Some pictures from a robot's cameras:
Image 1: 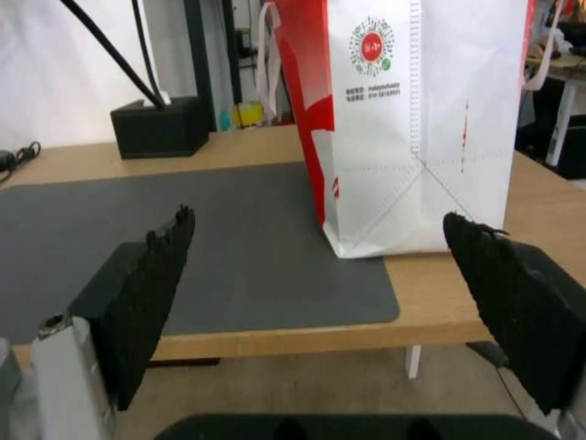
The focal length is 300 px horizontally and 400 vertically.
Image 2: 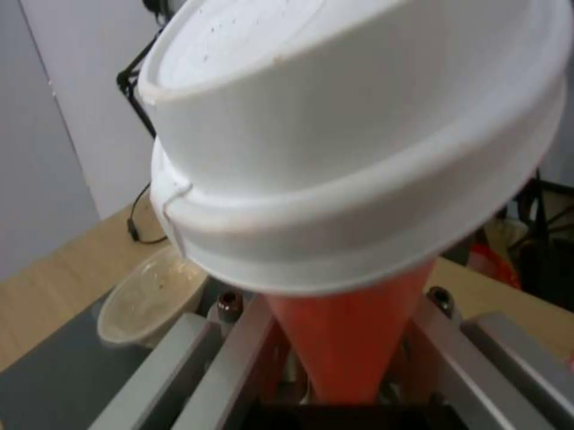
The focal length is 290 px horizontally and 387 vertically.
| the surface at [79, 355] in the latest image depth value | 51.9cm. |
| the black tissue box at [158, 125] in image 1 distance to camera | 73.4cm. |
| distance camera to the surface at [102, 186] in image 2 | 115.4cm. |
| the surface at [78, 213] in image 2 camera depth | 113.7cm. |
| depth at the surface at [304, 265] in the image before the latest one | 41.6cm. |
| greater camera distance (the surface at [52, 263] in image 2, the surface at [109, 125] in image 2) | The surface at [109, 125] in image 2. |
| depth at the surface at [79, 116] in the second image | 103.4cm. |
